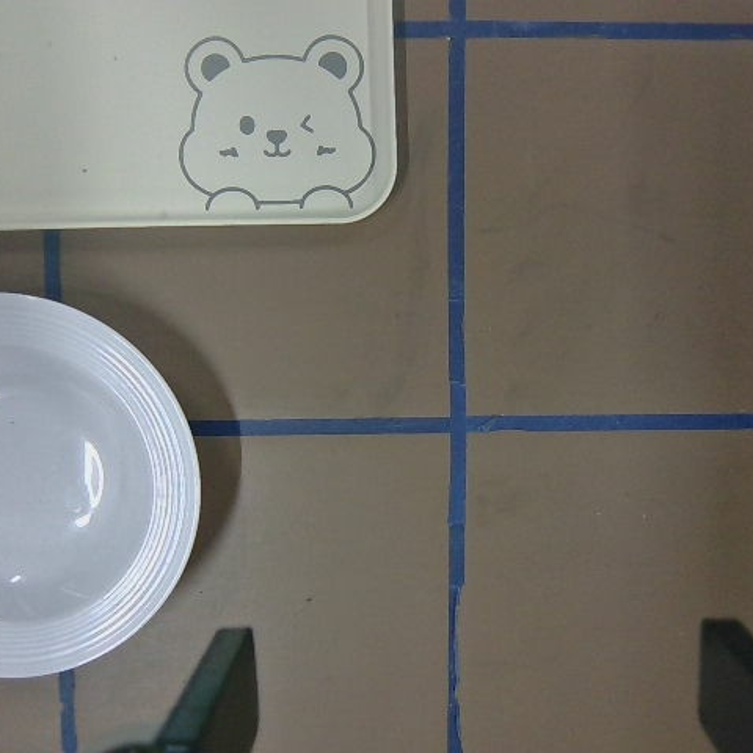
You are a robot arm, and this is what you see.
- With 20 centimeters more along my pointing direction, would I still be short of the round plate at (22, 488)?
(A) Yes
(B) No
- (A)
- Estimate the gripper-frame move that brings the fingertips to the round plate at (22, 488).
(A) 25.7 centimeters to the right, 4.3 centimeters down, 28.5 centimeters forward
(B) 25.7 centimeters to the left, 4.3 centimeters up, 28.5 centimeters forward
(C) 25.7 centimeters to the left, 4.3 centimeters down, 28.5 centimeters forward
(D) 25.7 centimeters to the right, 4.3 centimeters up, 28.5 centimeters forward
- (C)
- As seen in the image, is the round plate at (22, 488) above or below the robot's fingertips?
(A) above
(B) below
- (A)
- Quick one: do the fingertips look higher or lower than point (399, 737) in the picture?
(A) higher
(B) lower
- (A)
